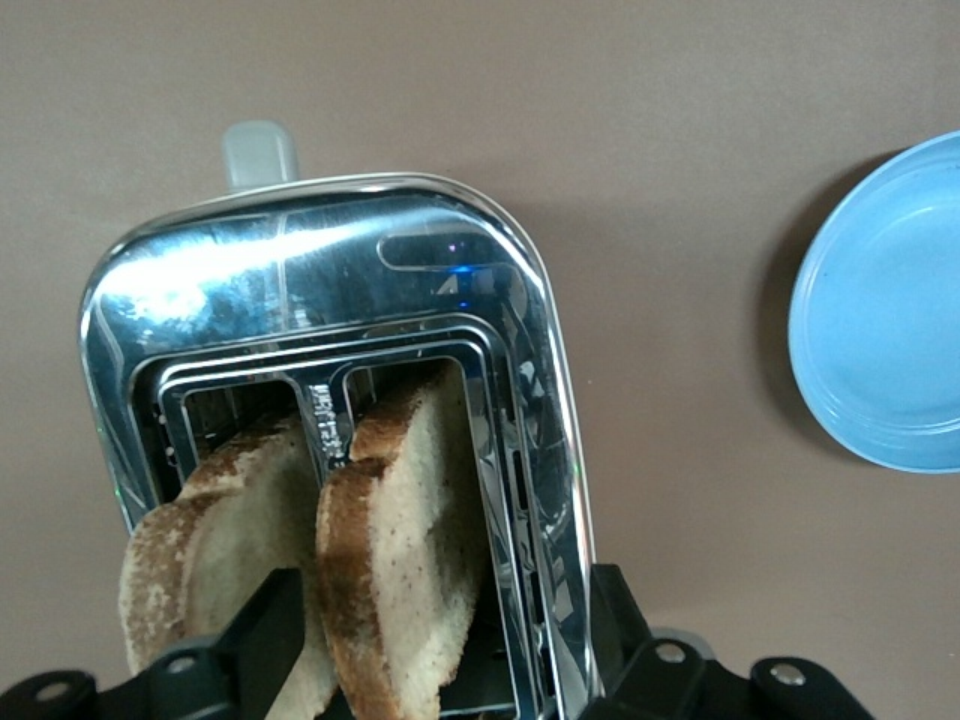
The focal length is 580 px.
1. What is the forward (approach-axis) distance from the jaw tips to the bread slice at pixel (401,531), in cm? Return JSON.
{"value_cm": 0.8}
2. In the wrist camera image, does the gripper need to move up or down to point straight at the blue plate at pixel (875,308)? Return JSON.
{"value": "up"}
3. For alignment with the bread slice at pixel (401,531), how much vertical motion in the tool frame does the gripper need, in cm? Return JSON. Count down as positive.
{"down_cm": -1.3}
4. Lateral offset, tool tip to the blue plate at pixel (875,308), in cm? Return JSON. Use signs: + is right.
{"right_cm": 24.1}
